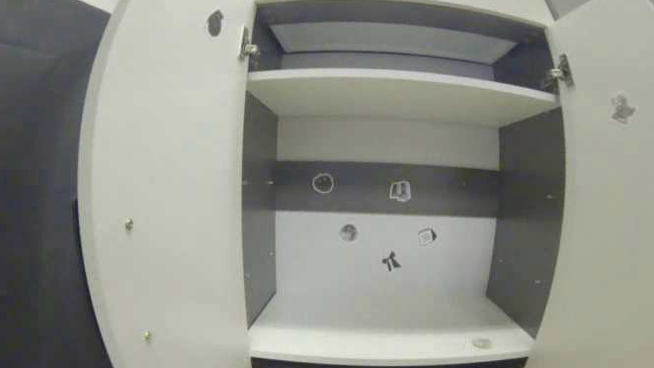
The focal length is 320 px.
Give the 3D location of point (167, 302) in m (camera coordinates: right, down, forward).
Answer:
(-0.143, 0.114, 0.236)

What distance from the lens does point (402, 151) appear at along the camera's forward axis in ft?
2.274

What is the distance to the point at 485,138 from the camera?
682 mm

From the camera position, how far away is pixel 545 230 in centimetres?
44.7

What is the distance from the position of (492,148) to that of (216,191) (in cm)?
62.6

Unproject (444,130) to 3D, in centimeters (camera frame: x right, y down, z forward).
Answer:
(26.8, -14.8, 68.9)

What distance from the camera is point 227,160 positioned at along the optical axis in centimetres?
37.9

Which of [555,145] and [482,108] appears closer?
[555,145]

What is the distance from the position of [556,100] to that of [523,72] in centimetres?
15.1

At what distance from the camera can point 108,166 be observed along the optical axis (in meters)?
0.176

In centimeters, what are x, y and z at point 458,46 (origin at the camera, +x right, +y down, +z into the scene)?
(28.4, -35.2, 59.3)

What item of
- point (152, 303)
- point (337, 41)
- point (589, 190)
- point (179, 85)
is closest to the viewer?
point (152, 303)

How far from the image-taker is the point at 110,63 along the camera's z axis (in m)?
0.164

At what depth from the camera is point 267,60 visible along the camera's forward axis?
558 mm

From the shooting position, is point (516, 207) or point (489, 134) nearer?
point (516, 207)

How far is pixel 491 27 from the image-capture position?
17.74 inches

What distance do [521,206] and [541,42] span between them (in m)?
0.372

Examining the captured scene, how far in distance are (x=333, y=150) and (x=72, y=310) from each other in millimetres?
895

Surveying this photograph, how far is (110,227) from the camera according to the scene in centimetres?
17.6

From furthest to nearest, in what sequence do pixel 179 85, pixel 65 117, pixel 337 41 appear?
1. pixel 65 117
2. pixel 337 41
3. pixel 179 85

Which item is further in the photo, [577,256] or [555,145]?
[555,145]

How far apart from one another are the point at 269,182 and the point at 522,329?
61.4cm

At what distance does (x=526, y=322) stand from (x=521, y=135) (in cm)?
42.2
